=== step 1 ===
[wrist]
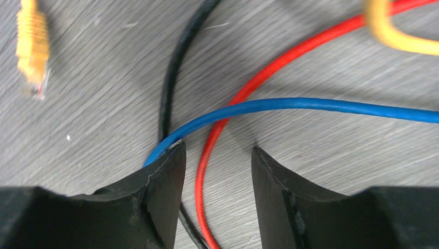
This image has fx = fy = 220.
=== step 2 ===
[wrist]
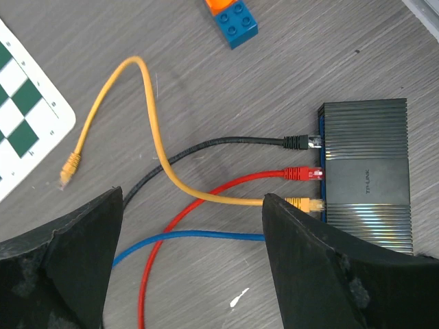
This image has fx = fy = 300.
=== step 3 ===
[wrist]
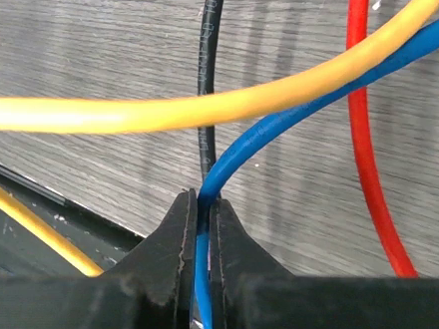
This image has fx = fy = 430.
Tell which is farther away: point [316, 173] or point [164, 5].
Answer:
point [164, 5]
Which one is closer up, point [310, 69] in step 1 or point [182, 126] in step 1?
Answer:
point [310, 69] in step 1
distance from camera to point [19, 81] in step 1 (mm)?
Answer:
143 millimetres
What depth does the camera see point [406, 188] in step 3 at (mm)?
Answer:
155 millimetres
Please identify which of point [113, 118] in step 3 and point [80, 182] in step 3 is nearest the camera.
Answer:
point [113, 118] in step 3
